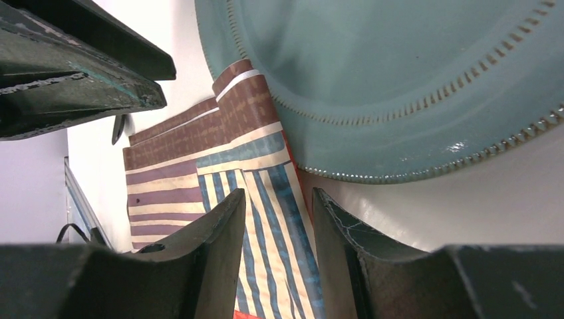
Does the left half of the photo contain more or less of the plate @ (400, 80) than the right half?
less
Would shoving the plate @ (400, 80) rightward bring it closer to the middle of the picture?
no
